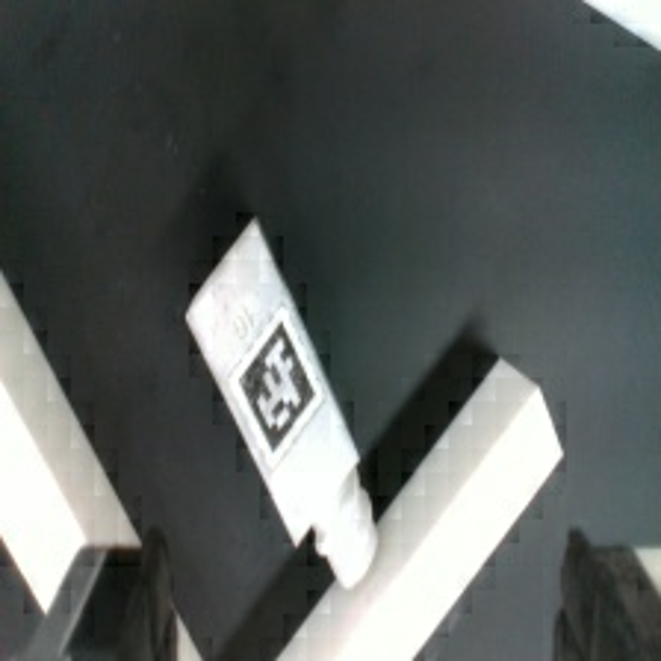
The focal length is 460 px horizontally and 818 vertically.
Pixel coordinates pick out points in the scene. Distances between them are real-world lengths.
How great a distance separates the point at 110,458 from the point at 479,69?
0.573ft

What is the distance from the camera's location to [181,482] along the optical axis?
19.0cm

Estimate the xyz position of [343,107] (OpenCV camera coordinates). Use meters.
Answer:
(0.003, -0.049, 0.188)

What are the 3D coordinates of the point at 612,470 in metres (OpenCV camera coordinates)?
(0.134, 0.040, 0.227)

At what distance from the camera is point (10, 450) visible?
0.505 feet

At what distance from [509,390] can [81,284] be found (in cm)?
17.0

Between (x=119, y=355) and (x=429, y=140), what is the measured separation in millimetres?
134

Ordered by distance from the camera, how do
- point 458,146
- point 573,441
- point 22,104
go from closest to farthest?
point 22,104 < point 458,146 < point 573,441

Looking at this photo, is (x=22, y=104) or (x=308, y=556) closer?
(x=22, y=104)

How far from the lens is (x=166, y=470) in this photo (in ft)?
0.62

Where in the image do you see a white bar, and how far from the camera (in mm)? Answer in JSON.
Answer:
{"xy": [467, 467], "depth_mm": 185}

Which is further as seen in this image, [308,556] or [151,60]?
[308,556]

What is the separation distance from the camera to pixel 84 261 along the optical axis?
6.95 inches

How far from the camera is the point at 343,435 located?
17.1cm

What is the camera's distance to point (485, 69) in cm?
19.7

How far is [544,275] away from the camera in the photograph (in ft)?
0.69

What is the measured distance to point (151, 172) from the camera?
0.18m

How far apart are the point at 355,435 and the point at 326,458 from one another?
3.6cm

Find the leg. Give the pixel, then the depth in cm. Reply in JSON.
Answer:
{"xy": [275, 379], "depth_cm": 16.6}
